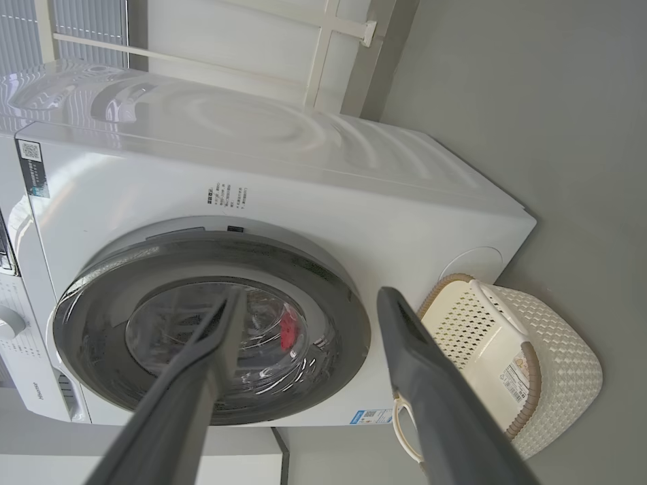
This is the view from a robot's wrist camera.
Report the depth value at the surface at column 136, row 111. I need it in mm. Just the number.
470
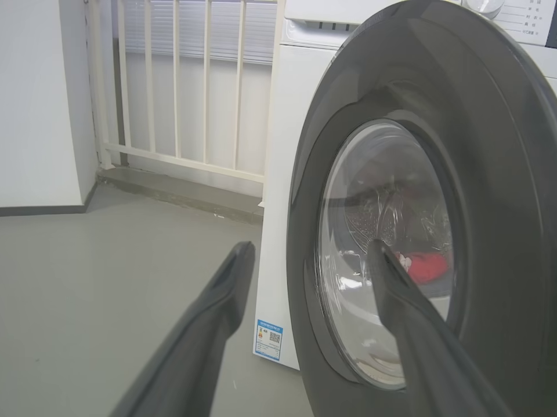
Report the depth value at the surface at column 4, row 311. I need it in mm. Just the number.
848
